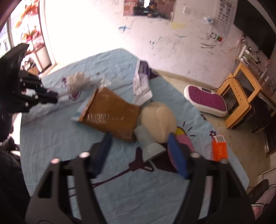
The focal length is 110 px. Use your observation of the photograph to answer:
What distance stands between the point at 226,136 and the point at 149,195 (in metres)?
1.389

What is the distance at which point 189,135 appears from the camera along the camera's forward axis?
6.58 inches

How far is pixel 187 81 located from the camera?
1436 mm

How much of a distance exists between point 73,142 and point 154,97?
17.4cm

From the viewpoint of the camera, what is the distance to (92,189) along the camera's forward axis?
4.4 cm

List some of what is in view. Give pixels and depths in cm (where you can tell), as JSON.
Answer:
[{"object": "wooden chair", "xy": [240, 96]}, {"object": "purple-topped scale", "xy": [206, 101], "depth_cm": 111.1}]

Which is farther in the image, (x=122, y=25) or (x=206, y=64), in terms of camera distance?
(x=206, y=64)

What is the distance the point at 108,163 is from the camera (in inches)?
5.19

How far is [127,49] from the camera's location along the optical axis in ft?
4.208

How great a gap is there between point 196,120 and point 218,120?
129.5cm

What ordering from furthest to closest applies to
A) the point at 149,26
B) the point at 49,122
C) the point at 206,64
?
the point at 206,64 > the point at 149,26 > the point at 49,122

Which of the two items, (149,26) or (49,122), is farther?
(149,26)

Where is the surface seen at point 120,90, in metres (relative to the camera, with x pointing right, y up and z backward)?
(-0.040, 0.040, -0.218)

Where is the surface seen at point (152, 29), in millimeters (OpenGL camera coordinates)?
(153, 946, -1004)

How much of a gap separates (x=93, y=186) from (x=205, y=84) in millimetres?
1748

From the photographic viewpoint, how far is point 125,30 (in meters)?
1.063

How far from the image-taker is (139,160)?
139 millimetres

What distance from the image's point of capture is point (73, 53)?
4.484 feet
